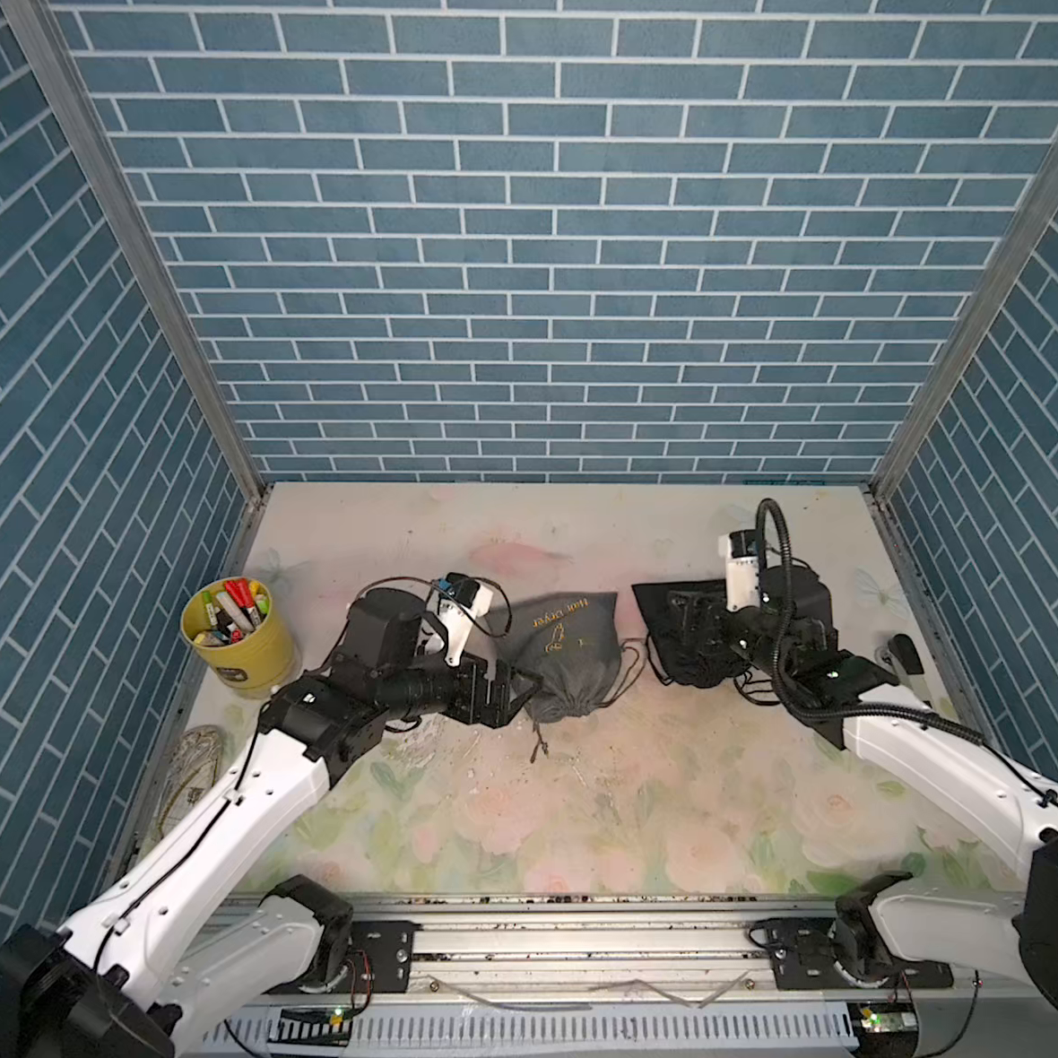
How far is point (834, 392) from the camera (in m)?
1.117
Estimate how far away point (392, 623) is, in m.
0.580
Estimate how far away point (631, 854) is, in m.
0.835
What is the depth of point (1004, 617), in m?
0.962
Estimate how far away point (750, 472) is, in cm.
126.5
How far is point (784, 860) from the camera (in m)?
0.829
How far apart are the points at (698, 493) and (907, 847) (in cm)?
65.9
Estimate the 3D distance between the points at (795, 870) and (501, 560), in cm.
62.6
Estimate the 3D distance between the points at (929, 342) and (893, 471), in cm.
27.5
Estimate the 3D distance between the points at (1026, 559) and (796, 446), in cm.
41.3
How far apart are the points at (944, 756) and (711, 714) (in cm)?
44.5
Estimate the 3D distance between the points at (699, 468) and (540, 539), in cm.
33.9
